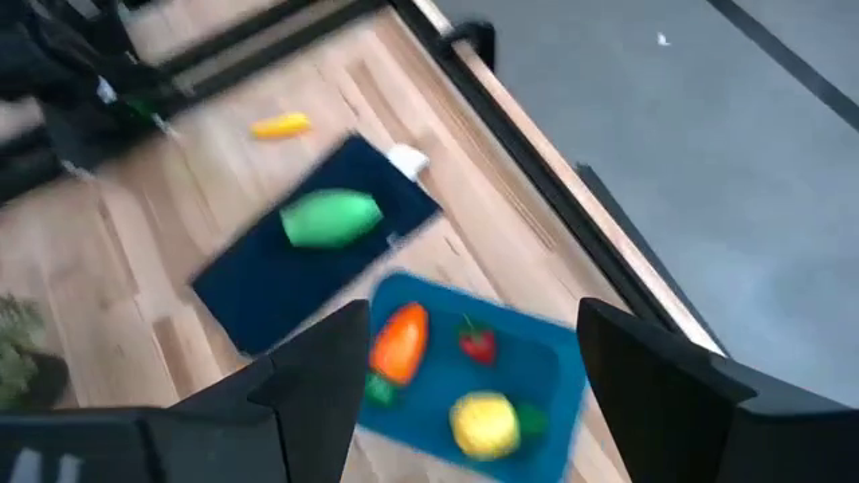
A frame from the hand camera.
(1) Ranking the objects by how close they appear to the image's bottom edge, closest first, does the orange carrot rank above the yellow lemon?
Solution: no
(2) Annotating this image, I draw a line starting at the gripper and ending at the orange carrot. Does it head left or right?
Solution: left
